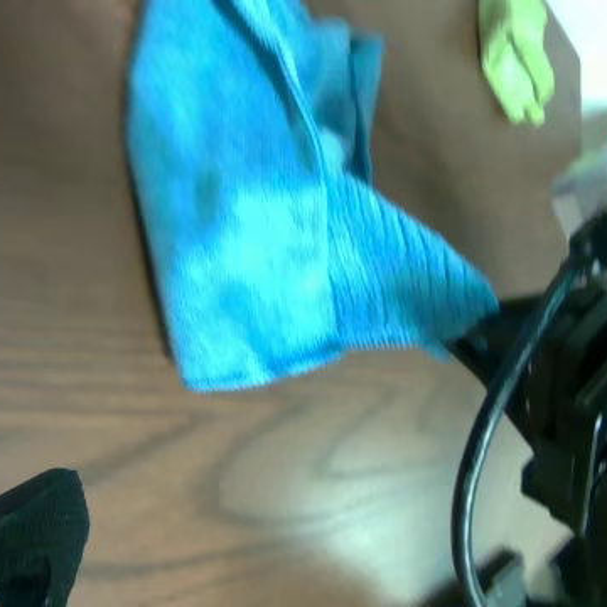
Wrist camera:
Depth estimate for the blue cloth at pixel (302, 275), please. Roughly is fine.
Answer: 12 in
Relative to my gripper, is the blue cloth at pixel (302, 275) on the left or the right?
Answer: left
